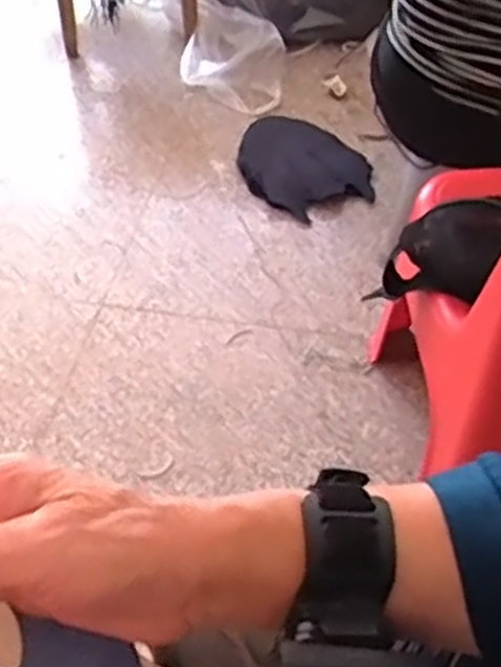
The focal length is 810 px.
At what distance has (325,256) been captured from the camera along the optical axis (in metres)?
1.34

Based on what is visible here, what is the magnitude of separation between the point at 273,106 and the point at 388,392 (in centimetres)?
75.9

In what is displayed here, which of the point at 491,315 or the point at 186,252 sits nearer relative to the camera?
the point at 491,315

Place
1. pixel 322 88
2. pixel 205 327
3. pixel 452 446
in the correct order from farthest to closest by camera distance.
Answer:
pixel 322 88 → pixel 205 327 → pixel 452 446

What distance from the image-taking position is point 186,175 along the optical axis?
4.911 ft

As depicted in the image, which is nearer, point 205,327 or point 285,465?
point 285,465

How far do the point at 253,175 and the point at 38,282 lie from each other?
1.436ft

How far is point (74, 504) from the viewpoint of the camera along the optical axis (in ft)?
1.00

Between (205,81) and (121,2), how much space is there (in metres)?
0.27

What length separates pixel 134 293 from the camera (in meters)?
1.29

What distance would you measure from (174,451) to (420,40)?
2.068 ft

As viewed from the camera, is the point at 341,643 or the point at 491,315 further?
the point at 491,315

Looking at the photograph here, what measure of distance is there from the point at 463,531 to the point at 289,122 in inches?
53.67

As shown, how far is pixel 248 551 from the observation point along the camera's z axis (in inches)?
12.33

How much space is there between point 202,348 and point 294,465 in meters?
0.24

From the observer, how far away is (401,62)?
1070 millimetres

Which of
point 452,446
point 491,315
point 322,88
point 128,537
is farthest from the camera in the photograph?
point 322,88

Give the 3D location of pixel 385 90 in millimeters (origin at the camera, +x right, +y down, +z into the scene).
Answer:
(193, -348, 1129)

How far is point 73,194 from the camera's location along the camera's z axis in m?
1.45

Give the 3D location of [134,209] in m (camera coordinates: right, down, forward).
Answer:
(-0.206, -0.221, 1.428)

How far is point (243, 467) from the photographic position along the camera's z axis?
1.08 metres

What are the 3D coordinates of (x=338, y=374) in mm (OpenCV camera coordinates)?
(126, 57, 1176)

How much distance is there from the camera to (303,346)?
1.21m
